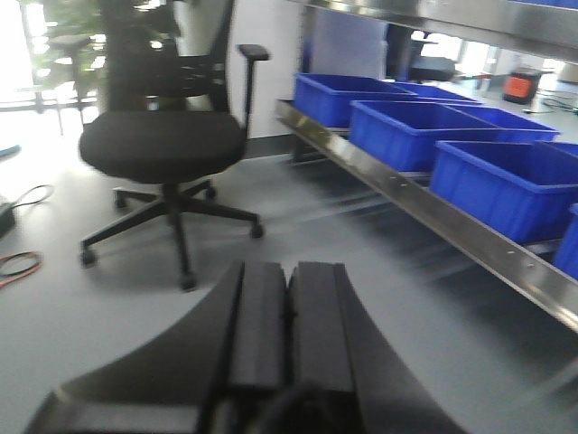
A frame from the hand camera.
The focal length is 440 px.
Guess how far the black office chair at pixel (163, 145) is from the lens. I need it in feet.
4.4 feet
Need depth of pixel (139, 378) from the camera. I need it in feet.
0.2 feet
Which one is closer to the lens, pixel (423, 186) or pixel (288, 125), in this image?
pixel (423, 186)
how far away is pixel (169, 268) from the camera in this shot
I need it in feet.
5.1 feet
Determine the distance from pixel (169, 268) to the grey floor at pixel (397, 294). I need it in feet.
2.5 feet
What's the distance from my viewpoint to the grey floor at pixel (397, 294)? I need it in feet.
4.9 feet
